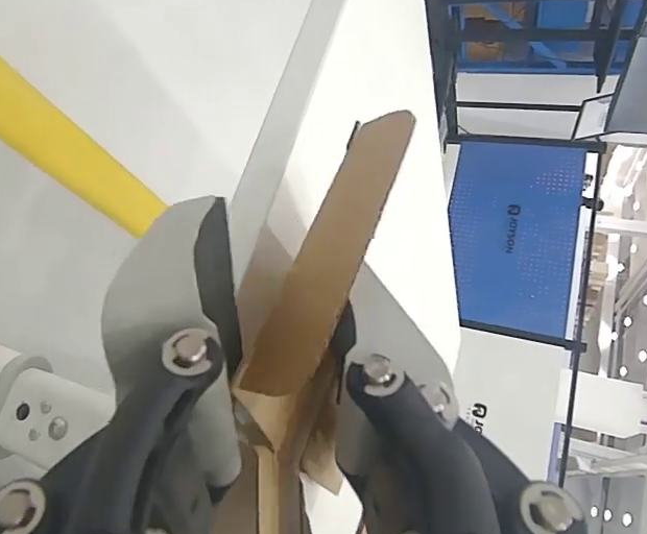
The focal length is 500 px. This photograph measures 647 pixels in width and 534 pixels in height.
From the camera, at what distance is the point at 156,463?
0.239 feet

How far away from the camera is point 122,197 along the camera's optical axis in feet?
2.90

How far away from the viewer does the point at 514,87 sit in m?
3.42

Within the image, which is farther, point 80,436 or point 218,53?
point 218,53

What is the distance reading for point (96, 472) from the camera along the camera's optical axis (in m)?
0.07

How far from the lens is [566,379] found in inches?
131.46

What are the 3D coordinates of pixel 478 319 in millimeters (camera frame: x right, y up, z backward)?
(1075, -365, -3574)

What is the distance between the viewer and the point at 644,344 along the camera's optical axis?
5.84m

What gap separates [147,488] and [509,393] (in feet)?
11.76

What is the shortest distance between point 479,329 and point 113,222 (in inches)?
121.83

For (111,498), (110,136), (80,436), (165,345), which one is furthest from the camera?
(110,136)

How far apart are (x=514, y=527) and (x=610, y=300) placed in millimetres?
6817

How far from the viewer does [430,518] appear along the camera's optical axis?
0.221 ft

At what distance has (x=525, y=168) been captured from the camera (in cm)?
390.8

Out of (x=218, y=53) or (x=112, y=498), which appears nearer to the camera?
(x=112, y=498)

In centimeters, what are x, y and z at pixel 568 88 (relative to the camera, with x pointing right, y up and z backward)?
(159.7, 116.8, -329.1)

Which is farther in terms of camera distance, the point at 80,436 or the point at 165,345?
the point at 80,436

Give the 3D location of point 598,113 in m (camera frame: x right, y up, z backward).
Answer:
(1.616, 0.905, -2.977)

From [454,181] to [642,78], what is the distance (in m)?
1.74

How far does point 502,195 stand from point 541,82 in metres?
0.86

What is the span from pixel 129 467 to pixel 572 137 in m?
3.75

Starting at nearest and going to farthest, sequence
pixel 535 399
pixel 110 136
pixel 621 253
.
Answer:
pixel 110 136, pixel 535 399, pixel 621 253

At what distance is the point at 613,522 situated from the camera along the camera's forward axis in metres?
6.00
